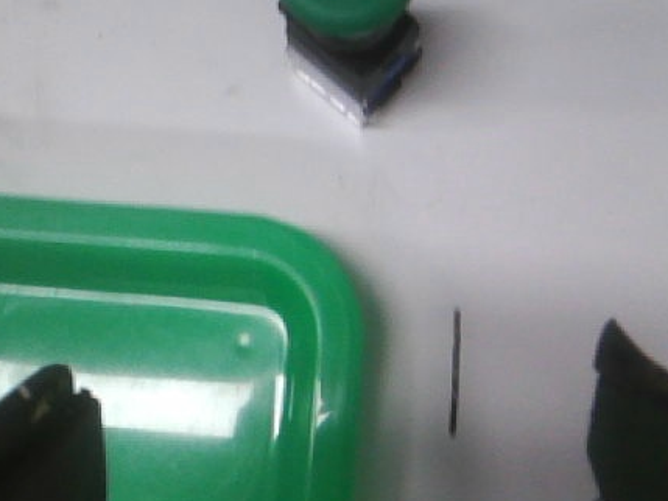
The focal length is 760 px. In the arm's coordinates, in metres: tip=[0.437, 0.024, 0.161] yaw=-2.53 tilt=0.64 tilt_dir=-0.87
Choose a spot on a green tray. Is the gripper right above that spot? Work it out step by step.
Green tray: pixel (210, 325)
Where the gripper would land: (370, 419)
Offset right in the picture ≈ -0.051 m
Offset up in the picture ≈ 0.030 m
Picture right, in the arm's axes = (cos(yaw), sin(yaw)) = (cos(-2.53), sin(-2.53)) = (-0.819, -0.574)
Picture up, in the arm's axes = (-sin(yaw), cos(yaw)) = (0.574, -0.819)
Move = offset right × picture right + offset up × picture up = -0.051 × (-0.819, -0.574) + 0.030 × (0.574, -0.819) = (0.059, 0.005) m
New position = tip + move = (0.437, 0.024) + (0.059, 0.005) = (0.496, 0.029) m
Distance to move = √(0.059² + 0.005²) = 0.059 m
Lined up (within 0.02 m)? 0.059 ≥ 0.02, so no
